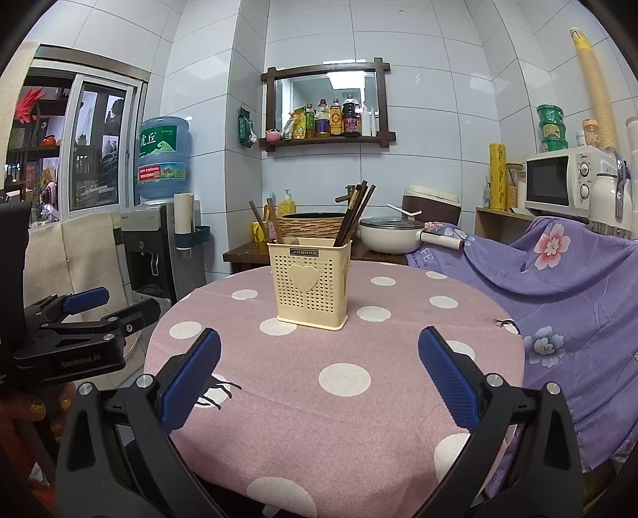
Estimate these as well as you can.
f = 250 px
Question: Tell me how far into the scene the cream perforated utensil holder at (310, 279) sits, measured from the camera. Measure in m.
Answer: It's 0.427 metres away.

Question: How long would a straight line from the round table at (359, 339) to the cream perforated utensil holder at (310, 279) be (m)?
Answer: Best guess: 0.136 metres.

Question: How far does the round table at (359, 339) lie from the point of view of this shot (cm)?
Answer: It's 40.5 centimetres away.

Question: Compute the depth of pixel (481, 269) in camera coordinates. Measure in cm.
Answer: 72.6 centimetres, roughly.

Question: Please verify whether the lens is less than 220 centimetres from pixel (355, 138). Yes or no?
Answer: Yes

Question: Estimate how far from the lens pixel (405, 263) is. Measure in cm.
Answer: About 91.2 centimetres.

